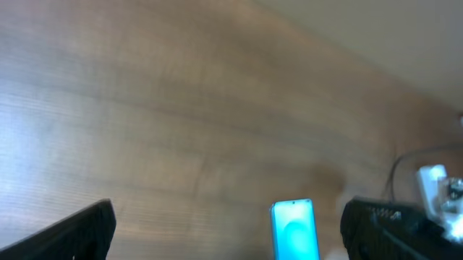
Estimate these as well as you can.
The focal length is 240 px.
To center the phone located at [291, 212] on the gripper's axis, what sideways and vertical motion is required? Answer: right by 8.2 cm, down by 16.8 cm
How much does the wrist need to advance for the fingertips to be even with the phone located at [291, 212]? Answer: approx. 16.6 cm
